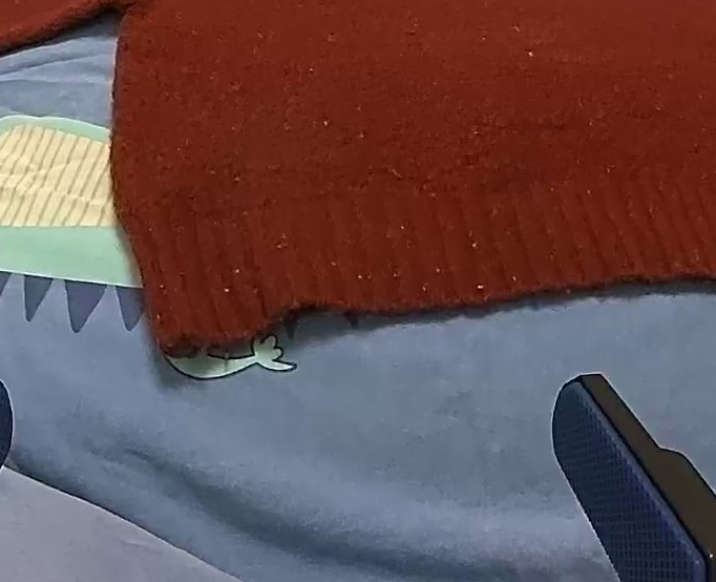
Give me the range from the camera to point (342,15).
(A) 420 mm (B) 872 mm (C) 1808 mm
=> (A)
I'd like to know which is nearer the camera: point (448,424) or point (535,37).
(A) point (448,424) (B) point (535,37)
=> (A)
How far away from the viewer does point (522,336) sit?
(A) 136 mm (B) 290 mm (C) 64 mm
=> (B)
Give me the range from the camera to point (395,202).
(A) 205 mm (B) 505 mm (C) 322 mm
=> (C)
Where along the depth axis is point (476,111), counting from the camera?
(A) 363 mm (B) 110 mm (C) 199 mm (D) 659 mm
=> (A)
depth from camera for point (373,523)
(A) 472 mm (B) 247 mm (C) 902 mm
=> (B)
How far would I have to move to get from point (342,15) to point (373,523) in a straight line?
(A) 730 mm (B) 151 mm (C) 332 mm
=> (C)
